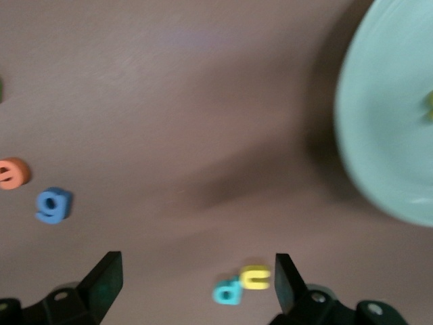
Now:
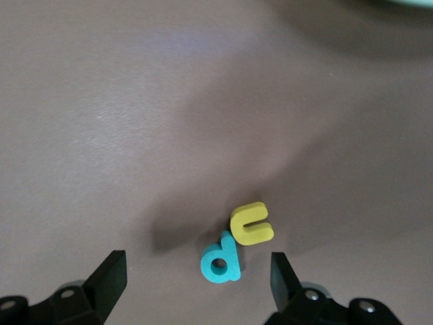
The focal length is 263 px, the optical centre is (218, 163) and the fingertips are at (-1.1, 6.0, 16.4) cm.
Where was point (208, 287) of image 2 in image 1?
[213, 305]
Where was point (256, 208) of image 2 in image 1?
[261, 271]
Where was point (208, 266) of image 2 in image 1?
[218, 294]
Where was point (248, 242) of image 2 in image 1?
[250, 288]
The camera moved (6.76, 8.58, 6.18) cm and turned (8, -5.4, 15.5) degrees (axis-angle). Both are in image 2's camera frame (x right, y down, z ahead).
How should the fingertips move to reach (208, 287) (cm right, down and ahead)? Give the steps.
Match in image 1: (213, 305)
Lens distortion: small
With the camera's turn undone = (213, 305) rotated by (-8, 5.4, -15.5) degrees = (286, 350)
Disparity in x = 286 - 208 = 78 px
Pixels from centre = 286 - 218 = 68 px
Depth = (focal length × move right - pixels from centre × move ahead) / disparity = (263 × 6.76 - 68 × 6.18) / 78 = (1777.88 - 420.24) / 78 = 1357.64 / 78 = 17.4 cm
Right of the camera = (x - centre x) × depth / focal length = (208 - 218) × 17.4 / 263 = -0.7 cm
Down from the camera = (y - centre y) × depth / focal length = (287 - 163) × 17.4 / 263 = 8.2 cm
Offset = (right, down, depth) - fingertips = (-0.7, 8.2, 17.4) - (-1.1, 6.0, 16.4) = (0.4, 2.2, 1.0) cm
Between the fingers? no
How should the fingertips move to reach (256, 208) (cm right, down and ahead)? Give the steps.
Match in image 1: (261, 271)
Lens distortion: small
With the camera's turn undone = (261, 271) rotated by (-8, 5.4, -15.5) degrees = (326, 299)
Disparity in y = 299 - 208 = 91 px
Pixels from centre = 299 - 163 = 136 px
Depth = (focal length × move down - pixels from centre × move ahead) / disparity = (263 × 8.58 - 136 × 6.18) / 91 = (2256.54 - 840.48) / 91 = 1416.06 / 91 = 15.6 cm
Right of the camera = (x - centre x) × depth / focal length = (256 - 218) × 15.6 / 263 = 2.3 cm
Down from the camera = (y - centre y) × depth / focal length = (208 - 163) × 15.6 / 263 = 2.7 cm
Offset = (right, down, depth) - fingertips = (2.3, 2.7, 15.6) - (-1.1, 6.0, 16.4) = (3.4, -3.3, -0.8) cm
Between the fingers? no
